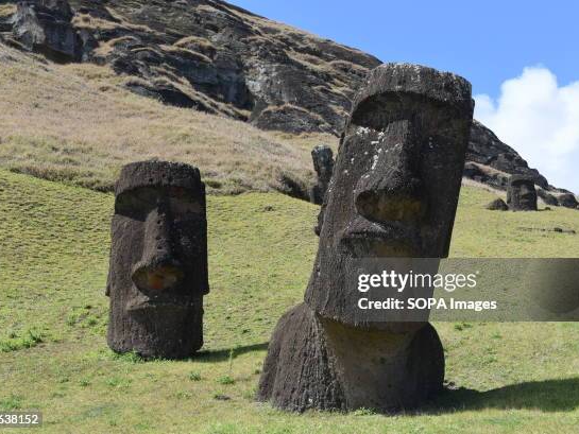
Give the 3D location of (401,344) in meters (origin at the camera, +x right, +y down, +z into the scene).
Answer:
(1.26, 1.44, 8.22)

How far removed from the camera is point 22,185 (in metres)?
27.6

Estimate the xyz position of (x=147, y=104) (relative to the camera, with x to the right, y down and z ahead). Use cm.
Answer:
(-1045, -827, 5343)

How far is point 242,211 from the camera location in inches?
1169

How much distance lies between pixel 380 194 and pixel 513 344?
5.06 metres

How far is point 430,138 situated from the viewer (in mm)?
8209

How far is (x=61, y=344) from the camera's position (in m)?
15.2

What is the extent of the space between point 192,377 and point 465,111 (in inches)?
227

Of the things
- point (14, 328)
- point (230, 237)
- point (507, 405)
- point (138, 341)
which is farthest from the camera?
point (230, 237)

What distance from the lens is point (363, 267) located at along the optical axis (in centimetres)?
797

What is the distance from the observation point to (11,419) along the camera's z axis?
8.85 m

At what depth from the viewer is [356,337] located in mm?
8175

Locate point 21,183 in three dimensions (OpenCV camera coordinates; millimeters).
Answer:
(-10226, -1298, 27775)

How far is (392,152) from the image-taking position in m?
8.04

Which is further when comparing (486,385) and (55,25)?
(55,25)

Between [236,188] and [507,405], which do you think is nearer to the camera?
[507,405]

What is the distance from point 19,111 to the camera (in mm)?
40883

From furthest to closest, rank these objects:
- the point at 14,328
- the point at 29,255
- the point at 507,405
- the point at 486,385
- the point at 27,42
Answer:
the point at 27,42 → the point at 29,255 → the point at 14,328 → the point at 486,385 → the point at 507,405

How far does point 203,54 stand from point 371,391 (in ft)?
233

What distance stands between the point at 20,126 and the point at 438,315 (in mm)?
27978

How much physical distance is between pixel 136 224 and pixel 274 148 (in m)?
37.7

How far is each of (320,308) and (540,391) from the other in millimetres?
2583
